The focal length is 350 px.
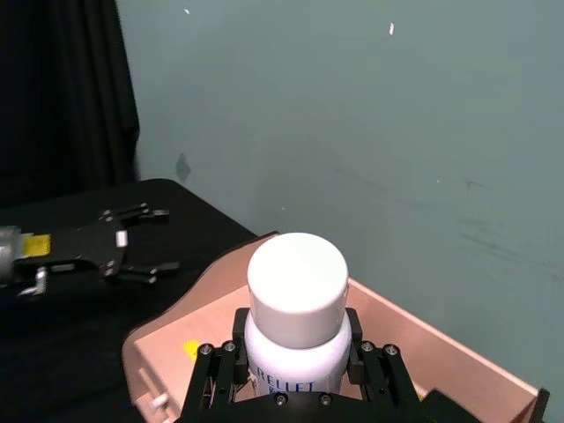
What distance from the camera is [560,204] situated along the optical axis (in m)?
0.32

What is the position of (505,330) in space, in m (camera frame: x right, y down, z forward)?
(0.254, 0.134, 0.387)

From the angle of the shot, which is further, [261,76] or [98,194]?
[98,194]

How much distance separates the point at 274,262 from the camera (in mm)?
126

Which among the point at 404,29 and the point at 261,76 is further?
the point at 261,76

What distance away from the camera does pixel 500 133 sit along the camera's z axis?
0.34 meters

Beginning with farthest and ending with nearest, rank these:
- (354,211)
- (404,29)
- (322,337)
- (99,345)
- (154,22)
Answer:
(154,22)
(354,211)
(99,345)
(404,29)
(322,337)

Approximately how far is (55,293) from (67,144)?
574 millimetres

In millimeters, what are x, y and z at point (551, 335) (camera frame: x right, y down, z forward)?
(280, 128, 355)

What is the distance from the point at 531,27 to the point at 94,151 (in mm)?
928

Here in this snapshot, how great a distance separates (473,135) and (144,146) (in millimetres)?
837

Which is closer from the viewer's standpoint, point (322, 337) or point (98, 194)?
point (322, 337)

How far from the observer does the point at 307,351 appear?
124 mm

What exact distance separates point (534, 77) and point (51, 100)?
96.8 centimetres

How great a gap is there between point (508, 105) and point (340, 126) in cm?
20.0

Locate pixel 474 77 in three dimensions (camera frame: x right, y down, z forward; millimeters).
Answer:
(194, -133, 342)

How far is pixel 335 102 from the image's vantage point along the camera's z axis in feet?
1.54

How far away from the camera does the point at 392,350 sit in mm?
137

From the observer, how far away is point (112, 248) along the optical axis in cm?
35.8

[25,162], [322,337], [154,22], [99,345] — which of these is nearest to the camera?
[322,337]

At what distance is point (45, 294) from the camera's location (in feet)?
1.56

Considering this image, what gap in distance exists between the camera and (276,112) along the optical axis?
0.56 metres

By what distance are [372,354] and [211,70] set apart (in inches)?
24.64
